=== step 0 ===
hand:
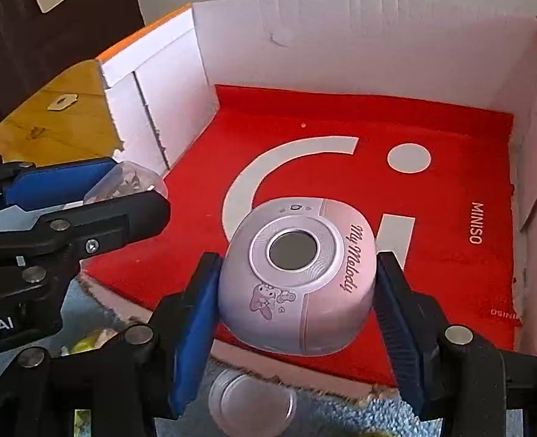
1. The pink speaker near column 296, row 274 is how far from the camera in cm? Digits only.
10.6
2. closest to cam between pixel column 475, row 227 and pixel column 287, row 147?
pixel column 475, row 227
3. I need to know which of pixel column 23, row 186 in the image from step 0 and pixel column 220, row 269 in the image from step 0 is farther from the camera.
pixel column 23, row 186 in the image from step 0
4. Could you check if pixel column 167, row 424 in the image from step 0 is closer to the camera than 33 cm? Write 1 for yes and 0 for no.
1
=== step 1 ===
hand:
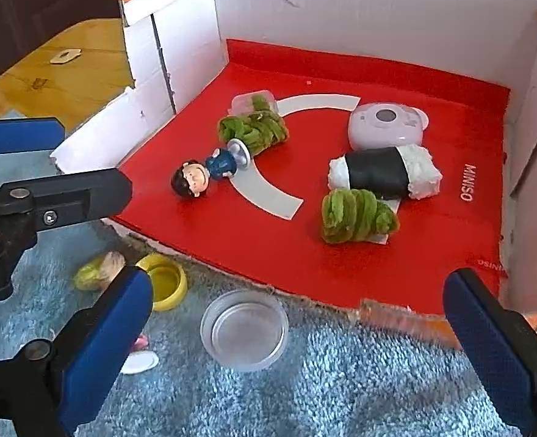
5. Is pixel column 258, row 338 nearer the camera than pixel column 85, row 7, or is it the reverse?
pixel column 258, row 338
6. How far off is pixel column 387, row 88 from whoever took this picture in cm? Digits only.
28.5
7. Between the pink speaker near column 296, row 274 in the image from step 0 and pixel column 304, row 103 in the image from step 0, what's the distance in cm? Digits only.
21.9
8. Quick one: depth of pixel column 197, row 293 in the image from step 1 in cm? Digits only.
19.7
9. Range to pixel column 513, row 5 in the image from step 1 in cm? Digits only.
18.7
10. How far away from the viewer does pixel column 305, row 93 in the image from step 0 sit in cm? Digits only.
28.8
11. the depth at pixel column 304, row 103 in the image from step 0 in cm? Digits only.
29.5
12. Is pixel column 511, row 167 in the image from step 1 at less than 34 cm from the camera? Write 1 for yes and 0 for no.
1
